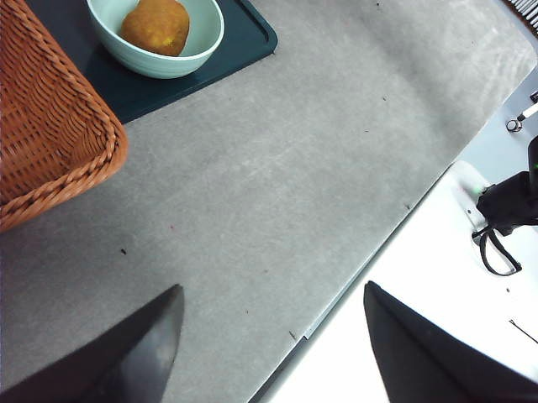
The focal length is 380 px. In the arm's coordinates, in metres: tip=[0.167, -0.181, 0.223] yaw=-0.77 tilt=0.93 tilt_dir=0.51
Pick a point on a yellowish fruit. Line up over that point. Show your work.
Yellowish fruit: at (155, 25)
Going straight down, the gripper lands at: (180, 368)
Gap right in the picture ≈ -0.064 m
Gap up in the picture ≈ 0.276 m
Picture right, in the arm's axes = (cos(yaw), sin(yaw)) = (cos(-0.77), sin(-0.77)) = (0.718, -0.696)
Picture up, in the arm's axes = (-sin(yaw), cos(yaw)) = (0.696, 0.718)
Move = gap right × picture right + gap up × picture up = -0.064 × (0.718, -0.696) + 0.276 × (0.696, 0.718) = (0.146, 0.243) m
New position = tip + move = (0.167, -0.181) + (0.146, 0.243) = (0.313, 0.062) m
Length of the move = √(0.146² + 0.243²) = 0.283 m
Lined up already (within 0.02 m)? 0.283 ≥ 0.02, so no
